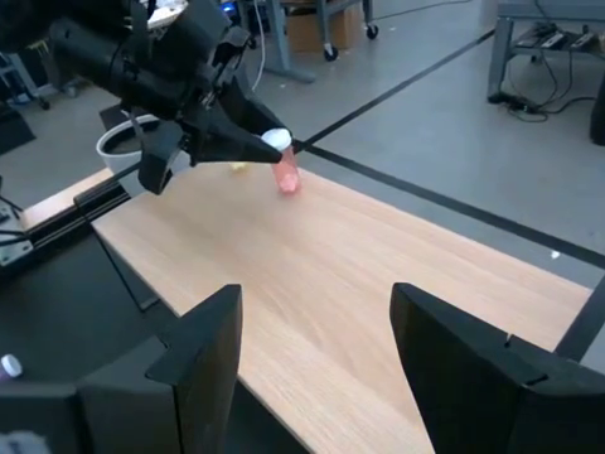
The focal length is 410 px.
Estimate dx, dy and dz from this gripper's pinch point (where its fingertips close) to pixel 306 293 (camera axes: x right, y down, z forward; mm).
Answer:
(-1, 31, 198)

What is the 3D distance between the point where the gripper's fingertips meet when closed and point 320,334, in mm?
176

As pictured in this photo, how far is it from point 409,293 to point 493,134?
2.467m

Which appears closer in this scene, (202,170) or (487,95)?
(202,170)

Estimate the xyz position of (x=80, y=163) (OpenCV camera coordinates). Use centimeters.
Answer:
(-157.1, -45.0, 277.3)

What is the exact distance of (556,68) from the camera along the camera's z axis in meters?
2.698

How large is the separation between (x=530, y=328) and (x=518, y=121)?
242.8cm

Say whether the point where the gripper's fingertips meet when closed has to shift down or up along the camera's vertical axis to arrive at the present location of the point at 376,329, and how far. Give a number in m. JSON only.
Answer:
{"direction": "down", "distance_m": 0.049}

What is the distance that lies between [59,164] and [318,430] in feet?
10.379

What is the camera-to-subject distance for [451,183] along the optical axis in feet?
6.604

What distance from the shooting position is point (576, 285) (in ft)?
0.913

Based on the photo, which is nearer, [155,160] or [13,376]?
[155,160]

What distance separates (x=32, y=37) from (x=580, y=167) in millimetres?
2238

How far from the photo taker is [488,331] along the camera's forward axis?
7.7 centimetres

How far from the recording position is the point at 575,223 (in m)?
1.691

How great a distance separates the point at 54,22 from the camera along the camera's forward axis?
0.312 metres

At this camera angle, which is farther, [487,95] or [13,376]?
[487,95]

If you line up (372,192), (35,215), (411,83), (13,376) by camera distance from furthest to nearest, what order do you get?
1. (411,83)
2. (372,192)
3. (35,215)
4. (13,376)

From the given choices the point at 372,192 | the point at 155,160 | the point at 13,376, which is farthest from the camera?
the point at 372,192

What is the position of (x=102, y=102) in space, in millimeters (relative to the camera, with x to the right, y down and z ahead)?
(-1852, -1152, 3655)

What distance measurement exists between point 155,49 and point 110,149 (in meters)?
0.330

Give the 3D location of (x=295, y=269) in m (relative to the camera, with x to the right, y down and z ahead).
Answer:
(-0.006, 0.034, 0.327)

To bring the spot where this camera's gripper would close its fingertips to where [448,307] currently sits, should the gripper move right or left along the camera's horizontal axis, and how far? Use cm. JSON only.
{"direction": "right", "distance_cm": 2.8}

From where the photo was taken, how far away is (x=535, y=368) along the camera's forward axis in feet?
0.206

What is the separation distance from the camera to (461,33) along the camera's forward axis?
3.552 metres

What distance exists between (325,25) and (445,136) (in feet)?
5.585

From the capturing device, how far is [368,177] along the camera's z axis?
84.67 inches
